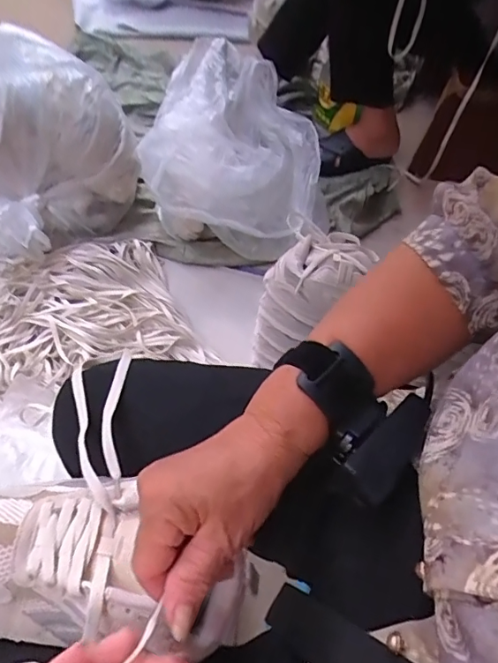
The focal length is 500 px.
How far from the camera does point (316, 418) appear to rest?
27.2 centimetres

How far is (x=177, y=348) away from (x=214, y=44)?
0.712 metres

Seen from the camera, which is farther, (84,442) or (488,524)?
(84,442)

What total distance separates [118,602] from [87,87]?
890 mm

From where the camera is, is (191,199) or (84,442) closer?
(84,442)

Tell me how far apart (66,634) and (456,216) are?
0.359 metres

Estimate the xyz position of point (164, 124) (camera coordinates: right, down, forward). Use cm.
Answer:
(-15.8, -38.8, 93.3)

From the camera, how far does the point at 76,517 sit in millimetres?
331

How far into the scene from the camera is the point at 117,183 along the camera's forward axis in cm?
98.4

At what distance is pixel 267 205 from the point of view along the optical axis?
1.023 metres

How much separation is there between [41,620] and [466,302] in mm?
333

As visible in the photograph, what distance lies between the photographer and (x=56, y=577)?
1.018 feet

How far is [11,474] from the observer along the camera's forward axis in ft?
2.326

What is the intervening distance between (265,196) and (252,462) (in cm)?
80.8

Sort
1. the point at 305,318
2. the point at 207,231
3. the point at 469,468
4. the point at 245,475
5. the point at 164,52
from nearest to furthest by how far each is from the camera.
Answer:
the point at 469,468 → the point at 245,475 → the point at 305,318 → the point at 207,231 → the point at 164,52

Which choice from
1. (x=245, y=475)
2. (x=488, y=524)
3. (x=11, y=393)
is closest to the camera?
(x=488, y=524)

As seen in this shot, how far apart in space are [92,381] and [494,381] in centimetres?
30.4

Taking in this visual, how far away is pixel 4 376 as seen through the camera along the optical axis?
2.773 ft

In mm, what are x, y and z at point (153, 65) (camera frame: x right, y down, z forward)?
(-279, -774, 1449)

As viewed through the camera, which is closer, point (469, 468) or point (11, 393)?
point (469, 468)

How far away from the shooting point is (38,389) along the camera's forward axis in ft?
2.723

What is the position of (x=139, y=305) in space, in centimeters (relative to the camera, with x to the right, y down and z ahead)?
(-19.9, -4.7, 90.7)

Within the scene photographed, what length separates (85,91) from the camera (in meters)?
0.908
